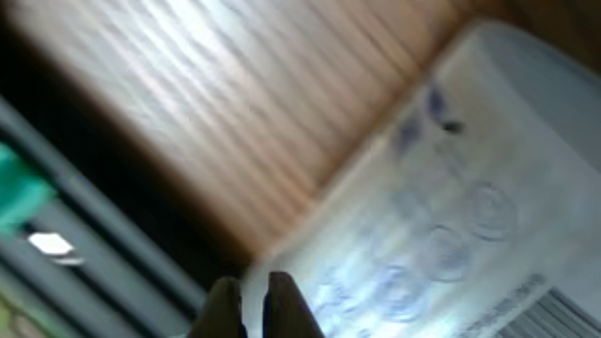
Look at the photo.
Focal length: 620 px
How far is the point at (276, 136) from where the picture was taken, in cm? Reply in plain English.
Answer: Close to 17.3 cm.
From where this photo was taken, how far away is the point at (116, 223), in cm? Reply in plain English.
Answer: Estimated at 17.5 cm.
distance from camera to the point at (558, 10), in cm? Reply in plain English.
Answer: 14.4 cm or so.
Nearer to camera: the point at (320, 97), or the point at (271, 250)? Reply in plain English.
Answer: The point at (320, 97), I think.
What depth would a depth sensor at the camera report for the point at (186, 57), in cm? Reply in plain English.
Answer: It's roughly 16.3 cm from the lens.
